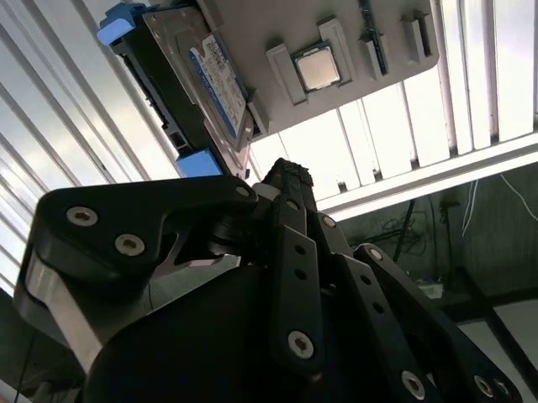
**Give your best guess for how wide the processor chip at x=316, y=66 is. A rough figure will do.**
3 centimetres.

